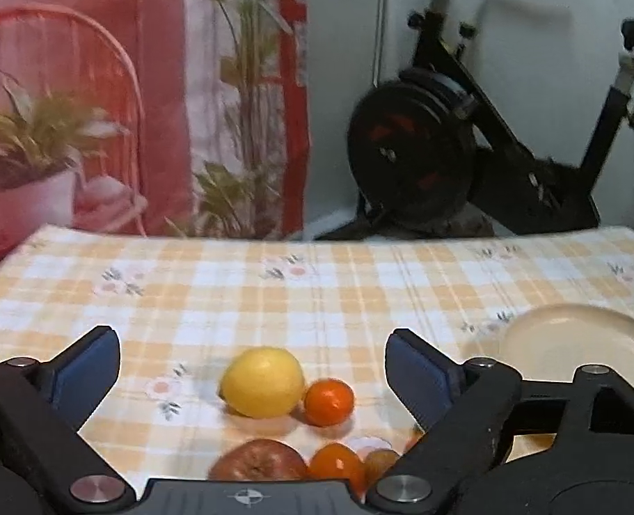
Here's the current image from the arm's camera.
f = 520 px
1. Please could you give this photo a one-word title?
Fruit
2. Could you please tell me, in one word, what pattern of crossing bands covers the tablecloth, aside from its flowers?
Plaid
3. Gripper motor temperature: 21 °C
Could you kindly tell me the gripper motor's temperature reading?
21 °C
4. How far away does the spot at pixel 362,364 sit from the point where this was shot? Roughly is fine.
Roughly 46 centimetres from the viewpoint.
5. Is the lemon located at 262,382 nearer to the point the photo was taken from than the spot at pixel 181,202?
yes
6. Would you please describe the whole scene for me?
A gripper is held over a table with a checked, flowery cloth, where several pieces of fruit are gathered near its jaws and a pale round plate sits to the right. Behind the table are a black exercise bike and a reddish backdrop showing a chair and potted plants.
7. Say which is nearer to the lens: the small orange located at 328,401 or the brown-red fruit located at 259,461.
The brown-red fruit, it seems.
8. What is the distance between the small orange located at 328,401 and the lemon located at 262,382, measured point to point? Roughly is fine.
They're about 5 centimetres apart.
